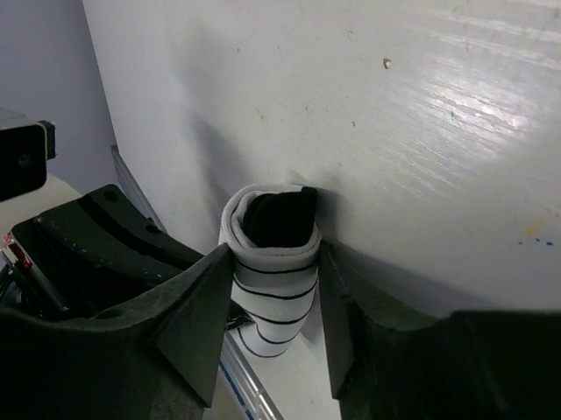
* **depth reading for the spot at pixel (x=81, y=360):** 1.8 inches
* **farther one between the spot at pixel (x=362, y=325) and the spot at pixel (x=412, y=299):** The spot at pixel (x=412, y=299)
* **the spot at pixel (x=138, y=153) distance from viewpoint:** 17.4 inches
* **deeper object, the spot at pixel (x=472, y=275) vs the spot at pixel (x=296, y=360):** The spot at pixel (x=296, y=360)
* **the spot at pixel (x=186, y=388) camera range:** 3.2 inches
